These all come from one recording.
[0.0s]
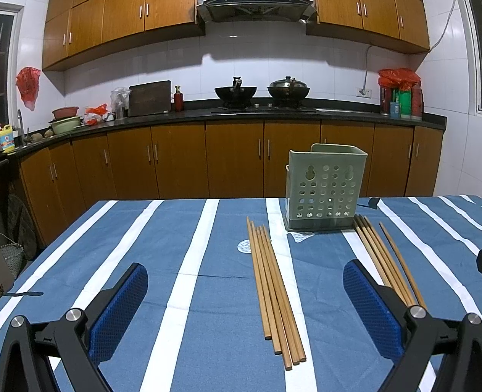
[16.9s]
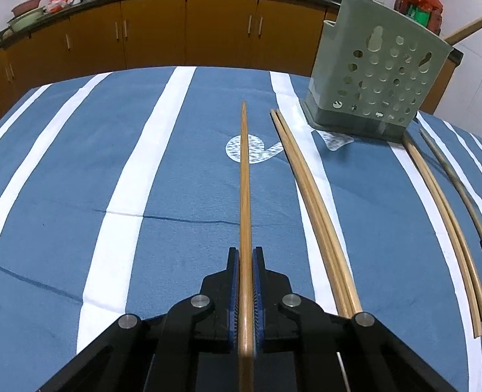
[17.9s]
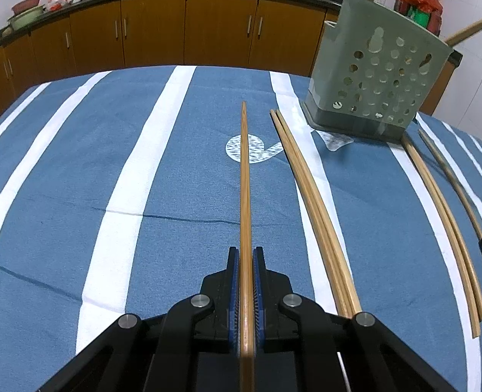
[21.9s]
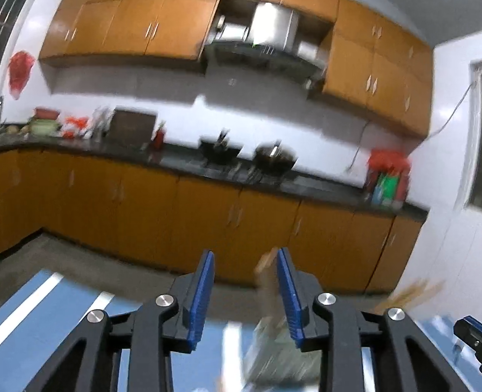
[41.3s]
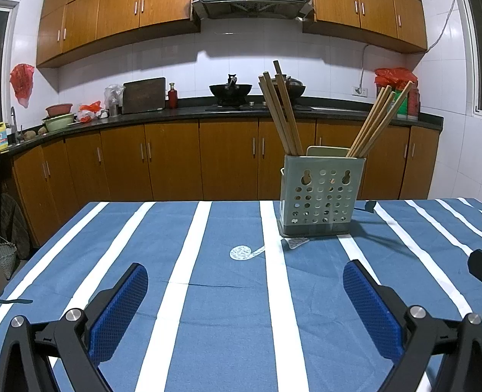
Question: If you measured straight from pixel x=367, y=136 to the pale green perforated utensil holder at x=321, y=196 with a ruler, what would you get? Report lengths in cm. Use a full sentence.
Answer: Pixel x=367, y=136 and the pale green perforated utensil holder at x=321, y=196 are 12.3cm apart.

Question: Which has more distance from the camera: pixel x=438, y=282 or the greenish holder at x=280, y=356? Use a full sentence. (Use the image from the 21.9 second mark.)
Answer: Of the greenish holder at x=280, y=356 and pixel x=438, y=282, the camera is farther from pixel x=438, y=282.

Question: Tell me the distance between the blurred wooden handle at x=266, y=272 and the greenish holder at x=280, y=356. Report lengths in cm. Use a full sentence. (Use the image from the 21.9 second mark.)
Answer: The direct distance between the blurred wooden handle at x=266, y=272 and the greenish holder at x=280, y=356 works out to 17.3cm.

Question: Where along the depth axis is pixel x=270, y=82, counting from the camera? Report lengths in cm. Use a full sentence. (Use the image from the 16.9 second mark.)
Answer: Pixel x=270, y=82 has a depth from the camera of 28.4cm.

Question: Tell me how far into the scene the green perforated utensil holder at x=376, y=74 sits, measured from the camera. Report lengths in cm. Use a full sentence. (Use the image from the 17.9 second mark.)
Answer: The green perforated utensil holder at x=376, y=74 has a depth from the camera of 17.4cm.

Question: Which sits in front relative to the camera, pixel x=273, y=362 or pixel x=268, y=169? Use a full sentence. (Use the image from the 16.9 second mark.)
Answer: The nearer to the camera, of pixel x=273, y=362 and pixel x=268, y=169, is pixel x=273, y=362.

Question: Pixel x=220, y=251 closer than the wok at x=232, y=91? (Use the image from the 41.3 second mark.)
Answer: Yes

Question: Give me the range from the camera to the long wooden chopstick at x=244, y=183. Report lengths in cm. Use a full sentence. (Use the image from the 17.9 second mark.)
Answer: The long wooden chopstick at x=244, y=183 has a depth from the camera of 16.5cm.

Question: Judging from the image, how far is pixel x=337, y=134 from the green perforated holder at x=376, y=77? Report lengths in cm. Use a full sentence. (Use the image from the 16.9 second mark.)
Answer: The real-world distance between pixel x=337, y=134 and the green perforated holder at x=376, y=77 is approximately 7.6cm.

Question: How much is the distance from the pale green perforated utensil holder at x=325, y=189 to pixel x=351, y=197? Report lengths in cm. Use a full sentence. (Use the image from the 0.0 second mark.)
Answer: A straight line from the pale green perforated utensil holder at x=325, y=189 to pixel x=351, y=197 would be 5.6cm long.

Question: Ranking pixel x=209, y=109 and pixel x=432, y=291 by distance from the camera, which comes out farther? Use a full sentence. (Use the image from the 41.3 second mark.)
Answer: Of pixel x=209, y=109 and pixel x=432, y=291, the more remote from the camera is pixel x=209, y=109.

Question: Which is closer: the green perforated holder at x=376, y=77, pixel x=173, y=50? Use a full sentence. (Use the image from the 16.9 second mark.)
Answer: Between the green perforated holder at x=376, y=77 and pixel x=173, y=50, the one that comes first in depth is the green perforated holder at x=376, y=77.

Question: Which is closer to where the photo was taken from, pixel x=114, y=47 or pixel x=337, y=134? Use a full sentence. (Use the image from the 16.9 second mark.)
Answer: Between pixel x=114, y=47 and pixel x=337, y=134, the lens is nearest to pixel x=337, y=134.

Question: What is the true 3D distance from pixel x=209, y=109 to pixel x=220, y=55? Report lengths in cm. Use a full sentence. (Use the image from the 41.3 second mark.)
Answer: In the real scene, pixel x=209, y=109 and pixel x=220, y=55 are separated by 62.9cm, point to point.

